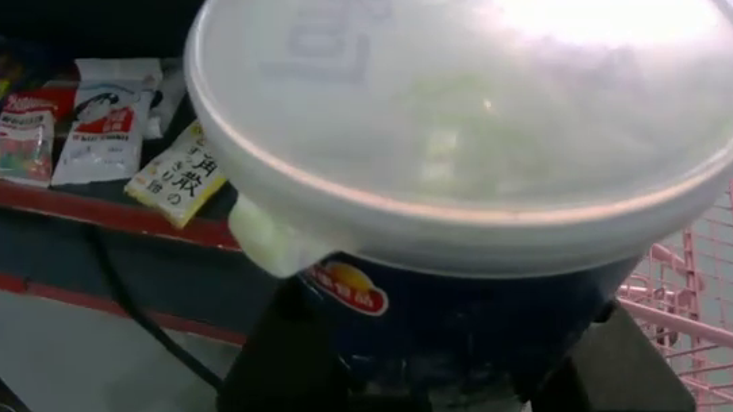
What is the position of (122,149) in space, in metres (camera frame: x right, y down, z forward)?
(-0.366, -0.085, 0.693)

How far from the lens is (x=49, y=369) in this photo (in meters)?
1.082

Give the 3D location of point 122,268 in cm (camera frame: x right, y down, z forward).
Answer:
(-56.9, 14.6, 107.7)

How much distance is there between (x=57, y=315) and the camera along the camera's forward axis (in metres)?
1.143

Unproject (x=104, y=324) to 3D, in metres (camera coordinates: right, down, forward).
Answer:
(-0.630, 0.288, 1.114)

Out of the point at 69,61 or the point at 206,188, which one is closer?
the point at 206,188

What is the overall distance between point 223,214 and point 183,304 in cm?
47.1

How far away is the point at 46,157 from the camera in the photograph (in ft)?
2.347

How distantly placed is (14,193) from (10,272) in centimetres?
53.8

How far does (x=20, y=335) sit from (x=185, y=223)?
83.4cm

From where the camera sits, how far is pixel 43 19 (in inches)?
32.68

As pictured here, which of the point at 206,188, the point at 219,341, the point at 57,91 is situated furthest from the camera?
the point at 219,341

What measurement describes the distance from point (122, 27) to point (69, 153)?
248 millimetres

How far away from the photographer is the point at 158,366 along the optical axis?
1.047 m

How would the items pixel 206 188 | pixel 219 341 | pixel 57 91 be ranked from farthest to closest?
pixel 219 341, pixel 57 91, pixel 206 188

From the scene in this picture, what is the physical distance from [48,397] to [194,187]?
30.67 inches

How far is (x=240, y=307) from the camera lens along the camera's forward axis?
98.8cm

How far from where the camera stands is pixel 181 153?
67.9 centimetres

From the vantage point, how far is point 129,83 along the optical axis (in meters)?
0.740

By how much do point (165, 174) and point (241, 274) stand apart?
41.8cm

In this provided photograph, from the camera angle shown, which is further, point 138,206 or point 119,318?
point 119,318

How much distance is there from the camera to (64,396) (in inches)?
41.16
